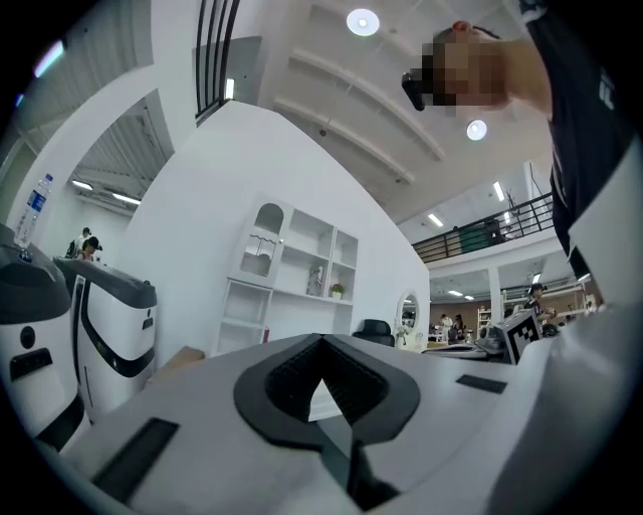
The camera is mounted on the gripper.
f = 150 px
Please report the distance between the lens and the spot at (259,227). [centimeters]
108.5 centimeters

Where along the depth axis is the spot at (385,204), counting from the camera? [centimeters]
637.1 centimeters

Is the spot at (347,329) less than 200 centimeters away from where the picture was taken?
Yep

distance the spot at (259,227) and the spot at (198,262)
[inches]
24.2 inches

